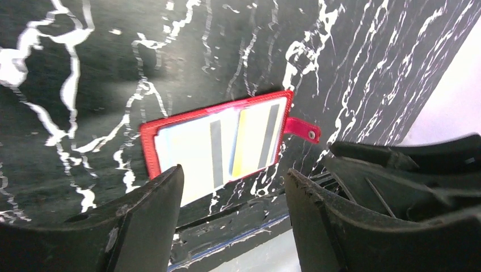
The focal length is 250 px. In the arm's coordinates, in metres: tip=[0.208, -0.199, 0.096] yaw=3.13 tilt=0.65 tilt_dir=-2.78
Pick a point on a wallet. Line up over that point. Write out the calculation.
Wallet: at (148, 148)
Going straight down, the gripper lands at: (176, 110)
Error right in the picture: about -0.030 m
Error up in the picture: about -0.024 m
Picture right, in the arm's axes = (cos(yaw), sin(yaw)) = (cos(3.13), sin(3.13)) = (-1.000, 0.012)
Picture up, in the arm's axes = (-sin(yaw), cos(yaw)) = (-0.012, -1.000)
Move = error right * picture right + error up * picture up = -0.030 * (-1.000, 0.012) + (-0.024) * (-0.012, -1.000) = (0.030, 0.024) m
Goal = tip + move = (0.208, -0.199) + (0.030, 0.024) = (0.238, -0.175) m
Distance to move = sqrt(0.030^2 + 0.024^2) = 0.038 m
Lined up already (within 0.02 m)? 0.038 >= 0.02, so no
